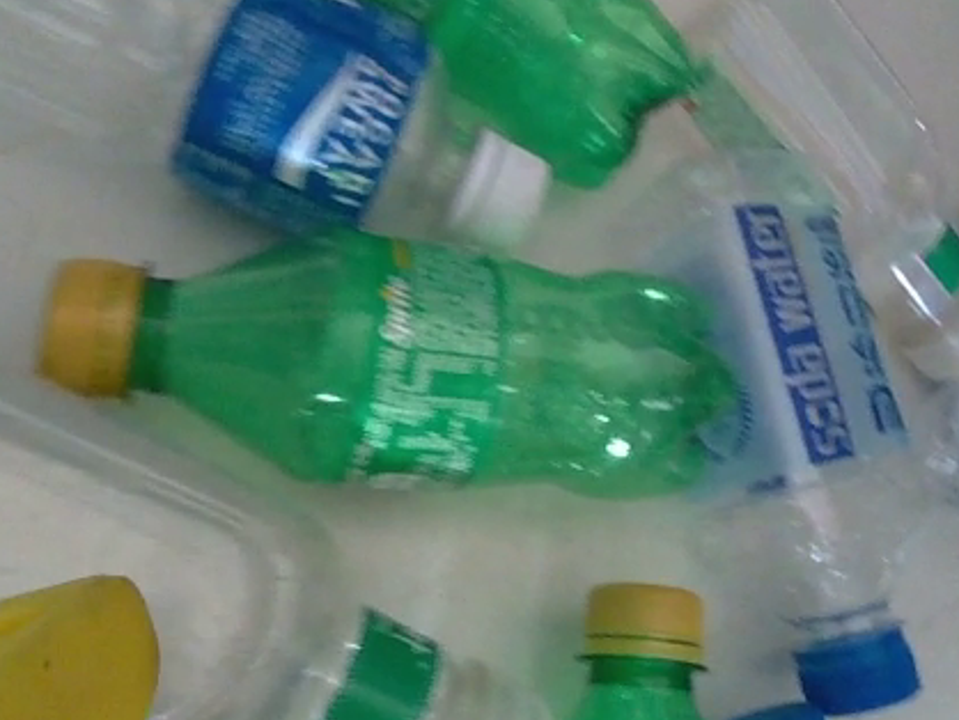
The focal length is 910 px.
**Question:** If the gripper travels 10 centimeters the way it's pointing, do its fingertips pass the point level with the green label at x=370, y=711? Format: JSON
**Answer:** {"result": true}

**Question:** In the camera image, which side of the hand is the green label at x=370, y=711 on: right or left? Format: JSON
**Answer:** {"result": "left"}

